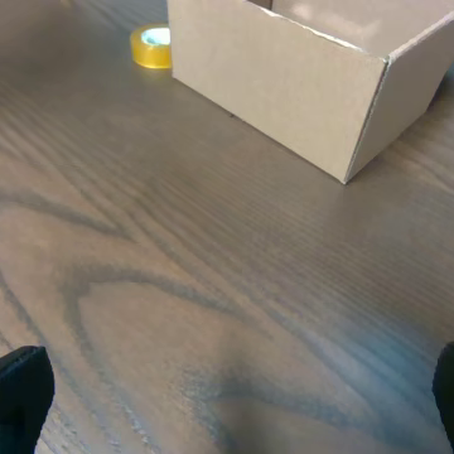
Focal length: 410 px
Operator: relative position of the box at (322, 68) wrt fingertips in gripper coords
Use cm. Format: JSON Positive means right and down and forward.
Robot: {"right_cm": 5.2, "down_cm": -5.4, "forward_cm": 20.6}
